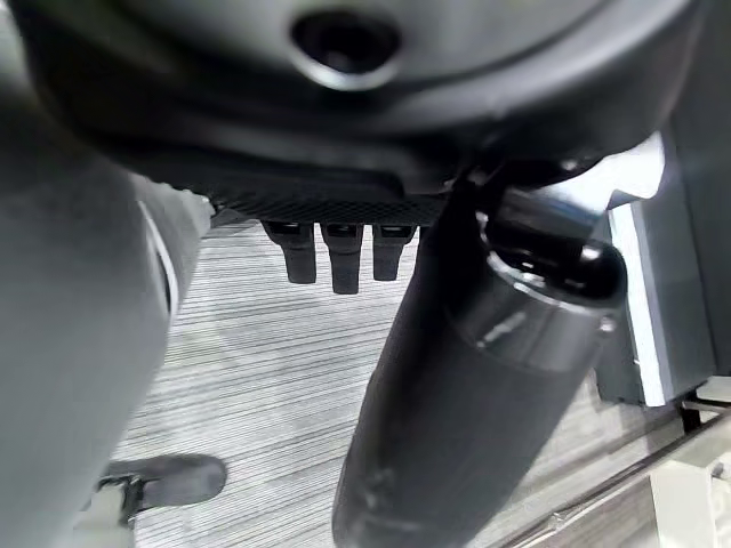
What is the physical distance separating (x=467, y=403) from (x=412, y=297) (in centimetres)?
2.4

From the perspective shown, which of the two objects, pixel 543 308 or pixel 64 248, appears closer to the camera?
pixel 543 308

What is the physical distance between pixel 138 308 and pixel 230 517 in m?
0.537

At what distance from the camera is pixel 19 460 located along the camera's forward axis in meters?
0.101

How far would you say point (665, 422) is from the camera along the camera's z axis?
1034mm

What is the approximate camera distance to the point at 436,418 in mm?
68

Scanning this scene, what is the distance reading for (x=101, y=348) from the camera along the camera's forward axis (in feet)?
0.410

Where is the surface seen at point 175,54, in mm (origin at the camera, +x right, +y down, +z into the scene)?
(-24, -27, 41)

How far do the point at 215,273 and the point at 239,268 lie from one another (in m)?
0.036

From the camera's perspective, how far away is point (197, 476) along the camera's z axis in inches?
20.16

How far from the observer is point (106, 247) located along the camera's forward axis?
0.411 feet

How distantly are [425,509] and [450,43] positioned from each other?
0.086 m

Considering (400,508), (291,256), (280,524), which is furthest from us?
(280,524)

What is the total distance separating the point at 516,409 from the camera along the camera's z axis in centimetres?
6.4

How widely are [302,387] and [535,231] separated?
595mm

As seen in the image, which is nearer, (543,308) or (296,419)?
(543,308)

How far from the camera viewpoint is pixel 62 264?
0.350 ft

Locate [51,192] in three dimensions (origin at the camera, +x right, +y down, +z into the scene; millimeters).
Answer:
(-98, -28, 102)

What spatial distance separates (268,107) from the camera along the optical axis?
0.152 feet

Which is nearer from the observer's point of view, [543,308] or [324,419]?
[543,308]

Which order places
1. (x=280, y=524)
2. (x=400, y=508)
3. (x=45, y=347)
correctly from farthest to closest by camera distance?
(x=280, y=524)
(x=45, y=347)
(x=400, y=508)

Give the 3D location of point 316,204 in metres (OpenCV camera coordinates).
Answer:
(-0.014, -0.018, 0.076)

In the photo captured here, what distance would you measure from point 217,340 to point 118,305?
453 mm
